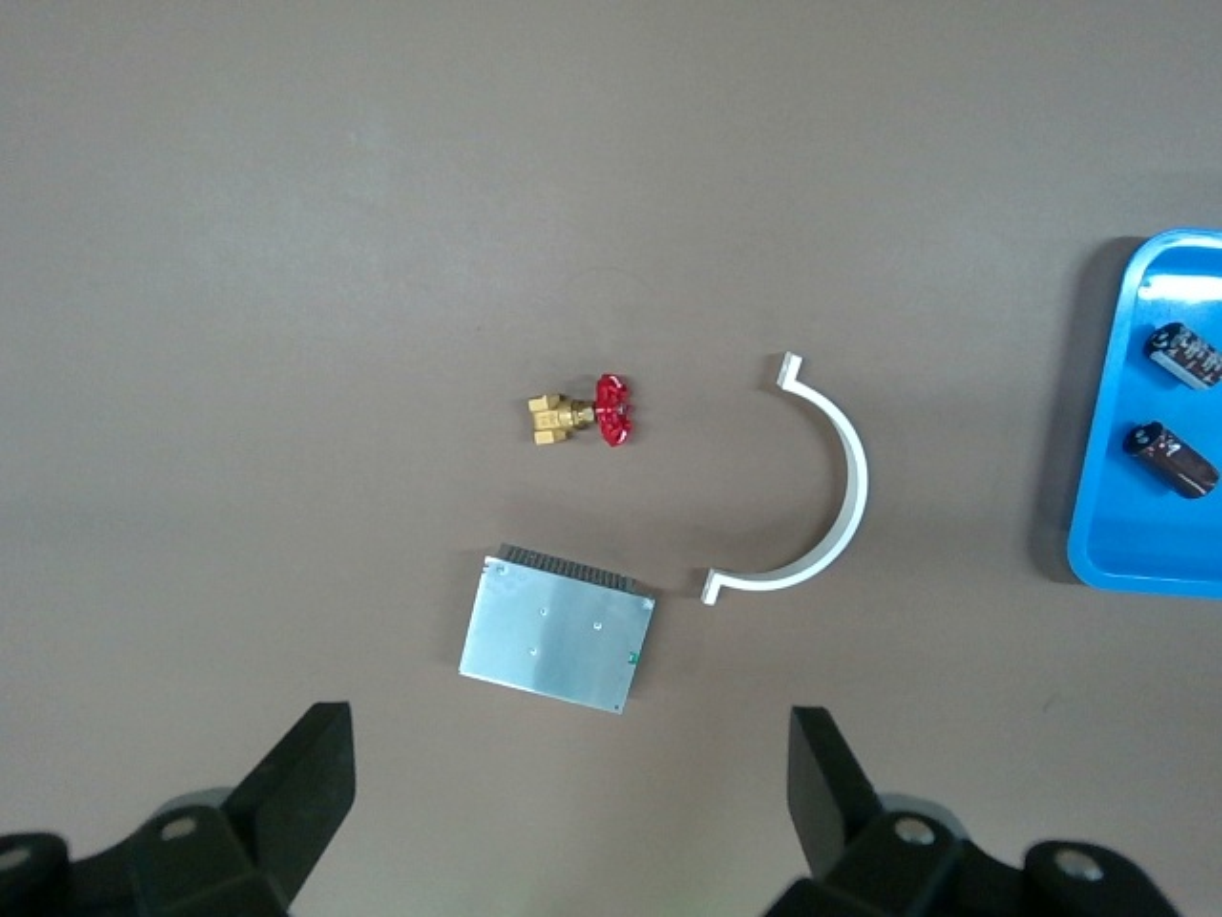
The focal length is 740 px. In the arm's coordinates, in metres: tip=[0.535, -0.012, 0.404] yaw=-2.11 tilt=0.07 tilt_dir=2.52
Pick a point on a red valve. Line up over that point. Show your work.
Red valve: at (613, 392)
Where the gripper would land: (607, 462)
Error right in the image ≈ 0.006 m
Error up in the image ≈ 0.056 m
Image right, in the arm's axes = (cos(yaw), sin(yaw)) = (cos(-2.11), sin(-2.11)) = (-0.513, -0.858)
Image up, in the arm's axes = (-sin(yaw), cos(yaw)) = (0.858, -0.513)
Move = error right × image right + error up × image up = 0.006 × (-0.513, -0.858) + 0.056 × (0.858, -0.513) = (0.045, -0.034) m
New position = tip + move = (0.535, -0.012) + (0.045, -0.034) = (0.580, -0.046) m
Distance to move = √(0.045² + (-0.034)²) = 0.056 m
Lined up before moving (within 0.02 m)? 0.056 ≥ 0.02, so no
